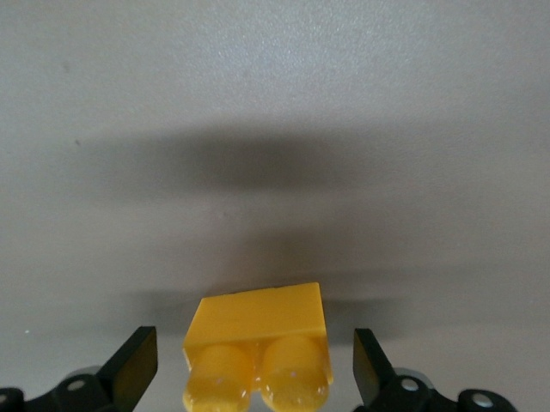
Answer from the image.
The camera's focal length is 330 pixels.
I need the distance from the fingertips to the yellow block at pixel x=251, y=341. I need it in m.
0.026 meters
